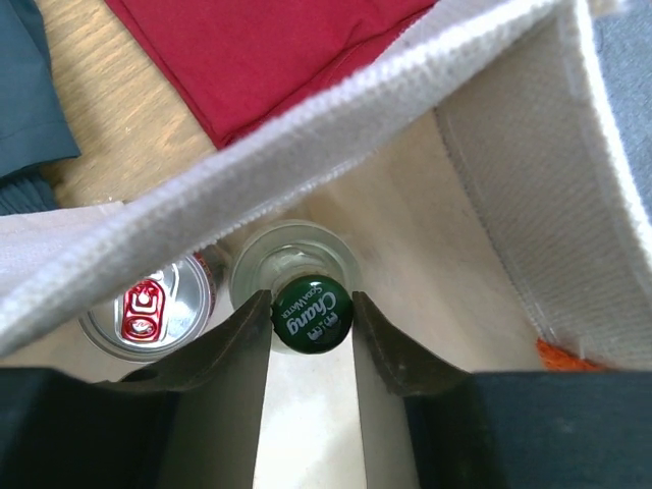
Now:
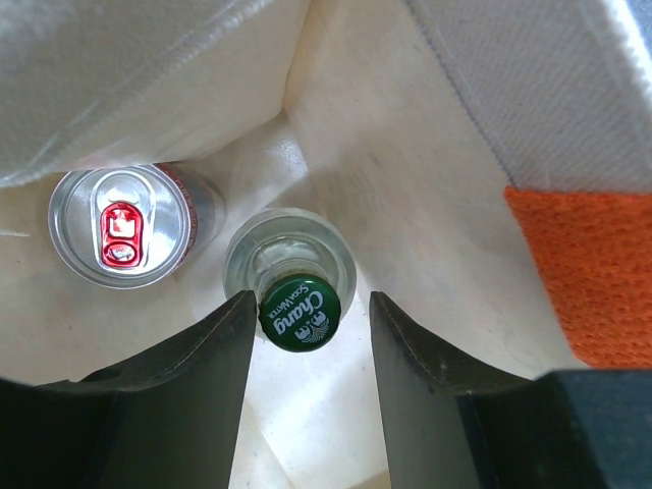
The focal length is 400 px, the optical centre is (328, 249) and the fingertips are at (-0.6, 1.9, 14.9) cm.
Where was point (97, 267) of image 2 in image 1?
[117, 341]
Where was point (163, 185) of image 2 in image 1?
[187, 264]
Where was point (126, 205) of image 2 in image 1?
[150, 282]
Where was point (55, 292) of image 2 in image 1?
[73, 366]
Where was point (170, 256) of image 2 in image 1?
[189, 330]
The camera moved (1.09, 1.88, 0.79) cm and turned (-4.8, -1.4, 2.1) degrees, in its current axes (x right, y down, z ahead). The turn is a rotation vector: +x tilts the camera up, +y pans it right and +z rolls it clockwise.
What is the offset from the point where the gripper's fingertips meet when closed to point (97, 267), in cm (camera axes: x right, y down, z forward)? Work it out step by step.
In image 1: (117, 341)
Lens distortion: small
Corrected for the turn = (117, 341) rotated by (4.8, 1.4, -2.1) degrees = (135, 313)
Shift in y = 313 - 267 = 46 px
Pixels from centre = 313 - 249 = 64 px
Depth = (focal length * move down - pixels from centre * move ahead) / shift = (400 * 1.88 - 64 * 0.79) / 46 = (752 - 50.56) / 46 = 701.44 / 46 = 15.2 cm
Right of the camera = (x - centre x) * depth / focal length = (97 - 328) * 15.2 / 400 = -8.8 cm
Down from the camera = (y - centre y) * depth / focal length = (267 - 249) * 15.2 / 400 = 0.7 cm
Offset = (right, down, depth) - fingertips = (-8.8, 0.7, 15.2) - (-0.6, 1.9, 14.9) = (-8.2, -1.2, 0.3) cm
Would the fingertips close on that exact spot? no
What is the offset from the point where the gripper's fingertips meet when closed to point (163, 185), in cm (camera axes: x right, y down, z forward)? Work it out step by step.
In image 1: (187, 264)
Lens distortion: small
Corrected for the turn = (187, 264) rotated by (4.8, 1.4, -2.1) degrees = (198, 235)
Shift in y = 235 - 185 = 50 px
Pixels from centre = 235 - 249 = -14 px
Depth = (focal length * move down - pixels from centre * move ahead) / shift = (400 * 1.88 - (-14) * 0.79) / 50 = (752 - (-11.06)) / 50 = 763.06 / 50 = 15.3 cm
Right of the camera = (x - centre x) * depth / focal length = (163 - 328) * 15.3 / 400 = -6.3 cm
Down from the camera = (y - centre y) * depth / focal length = (185 - 249) * 15.3 / 400 = -2.4 cm
Offset = (right, down, depth) - fingertips = (-6.3, -2.4, 15.3) - (-0.6, 1.9, 14.9) = (-5.7, -4.3, 0.4) cm
Would the fingertips close on that exact spot? no
